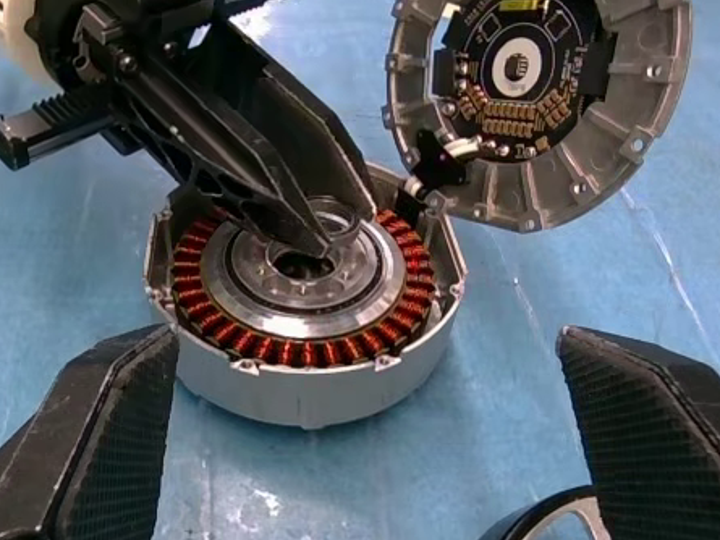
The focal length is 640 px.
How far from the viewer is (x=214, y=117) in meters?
0.159

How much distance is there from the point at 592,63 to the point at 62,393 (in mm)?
152

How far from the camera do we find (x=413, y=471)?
18.1 centimetres

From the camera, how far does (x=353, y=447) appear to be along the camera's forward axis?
184mm

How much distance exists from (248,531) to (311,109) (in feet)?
0.382

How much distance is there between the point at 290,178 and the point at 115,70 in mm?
55

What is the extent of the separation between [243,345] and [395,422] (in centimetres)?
5.5

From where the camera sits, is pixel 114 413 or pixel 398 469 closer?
pixel 114 413

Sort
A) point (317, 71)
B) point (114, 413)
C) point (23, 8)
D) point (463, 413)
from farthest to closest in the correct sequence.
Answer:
point (317, 71) → point (463, 413) → point (23, 8) → point (114, 413)

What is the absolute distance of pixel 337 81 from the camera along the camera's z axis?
1.070 ft

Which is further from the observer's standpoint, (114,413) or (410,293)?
(410,293)

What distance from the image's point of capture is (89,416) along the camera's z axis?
0.067 metres

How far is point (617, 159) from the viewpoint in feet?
0.546

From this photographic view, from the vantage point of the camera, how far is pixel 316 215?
0.550ft

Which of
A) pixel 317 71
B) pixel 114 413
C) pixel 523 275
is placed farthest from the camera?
pixel 317 71

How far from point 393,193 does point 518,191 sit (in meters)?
0.045

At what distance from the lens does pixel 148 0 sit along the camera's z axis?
6.13 inches

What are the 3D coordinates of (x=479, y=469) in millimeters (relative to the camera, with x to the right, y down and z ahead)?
(34, 57, 183)

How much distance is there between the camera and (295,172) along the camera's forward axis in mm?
190

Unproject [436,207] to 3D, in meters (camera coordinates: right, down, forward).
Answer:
(0.023, -0.019, 0.203)

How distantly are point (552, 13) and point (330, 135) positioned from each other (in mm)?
67

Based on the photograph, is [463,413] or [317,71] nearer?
[463,413]

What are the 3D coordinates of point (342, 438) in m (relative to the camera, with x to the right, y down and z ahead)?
(-0.005, 0.049, 0.185)
